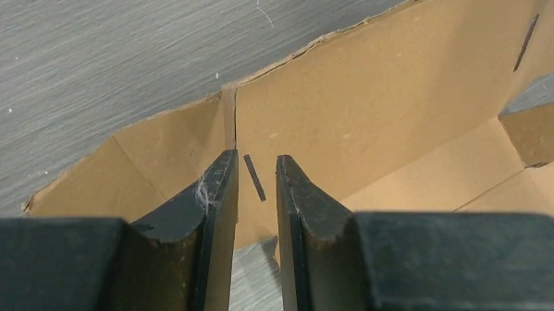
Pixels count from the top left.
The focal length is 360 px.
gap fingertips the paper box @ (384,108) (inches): 6.3
